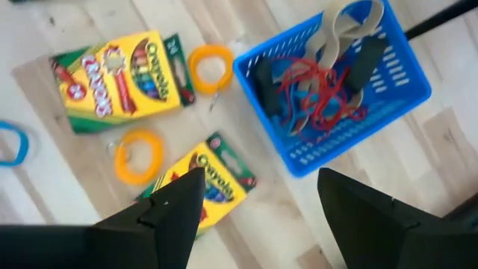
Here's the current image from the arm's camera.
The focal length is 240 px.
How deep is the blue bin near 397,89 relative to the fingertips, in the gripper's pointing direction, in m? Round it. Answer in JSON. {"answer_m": 0.15}
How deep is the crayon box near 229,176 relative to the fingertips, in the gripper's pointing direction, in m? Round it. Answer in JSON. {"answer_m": 0.12}
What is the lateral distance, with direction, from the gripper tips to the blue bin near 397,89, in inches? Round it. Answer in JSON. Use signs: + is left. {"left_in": -6}
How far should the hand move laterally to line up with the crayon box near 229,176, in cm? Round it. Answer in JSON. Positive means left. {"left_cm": 2}
